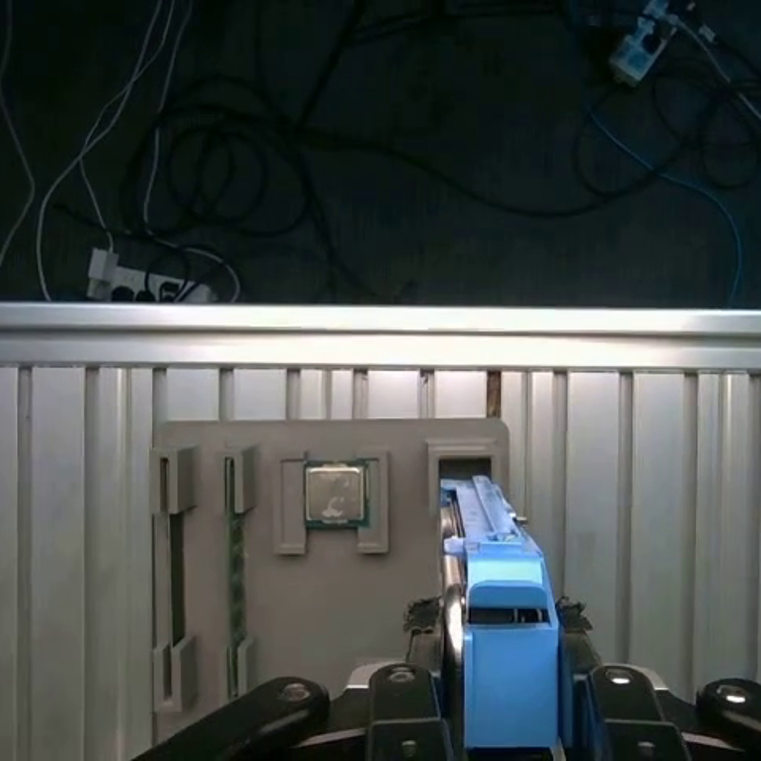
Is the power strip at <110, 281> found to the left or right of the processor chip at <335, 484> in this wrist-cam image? Left.
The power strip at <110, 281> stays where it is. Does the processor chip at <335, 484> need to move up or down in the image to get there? Up.
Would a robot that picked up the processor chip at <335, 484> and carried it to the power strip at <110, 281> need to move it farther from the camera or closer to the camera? Farther.
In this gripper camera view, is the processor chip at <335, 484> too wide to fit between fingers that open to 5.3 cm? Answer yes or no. No.
